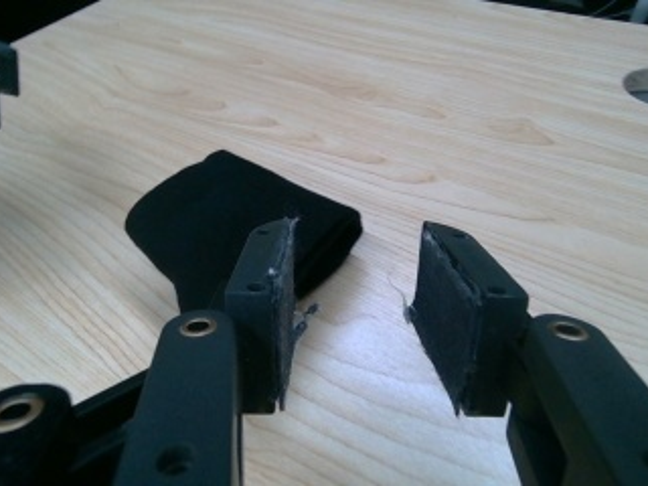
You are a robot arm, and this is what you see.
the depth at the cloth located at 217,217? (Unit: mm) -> 190 mm
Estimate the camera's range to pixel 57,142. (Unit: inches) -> 12.5 in
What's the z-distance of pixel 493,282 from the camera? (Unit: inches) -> 2.9 in
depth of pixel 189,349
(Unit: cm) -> 6.3 cm
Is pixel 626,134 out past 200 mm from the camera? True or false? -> True
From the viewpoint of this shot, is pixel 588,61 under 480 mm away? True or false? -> True
